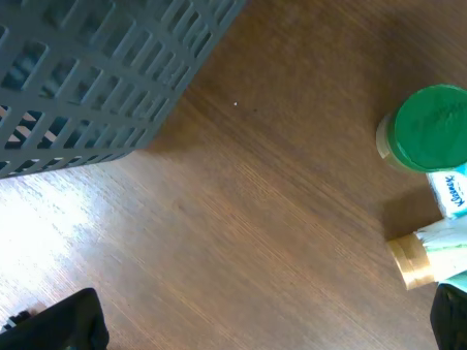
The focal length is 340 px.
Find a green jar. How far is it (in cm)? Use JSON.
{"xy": [430, 135], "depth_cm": 25.2}
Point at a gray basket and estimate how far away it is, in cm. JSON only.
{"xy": [65, 76], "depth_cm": 18.5}
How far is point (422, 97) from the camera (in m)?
0.251
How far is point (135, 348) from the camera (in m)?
0.388
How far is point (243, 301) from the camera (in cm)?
36.6
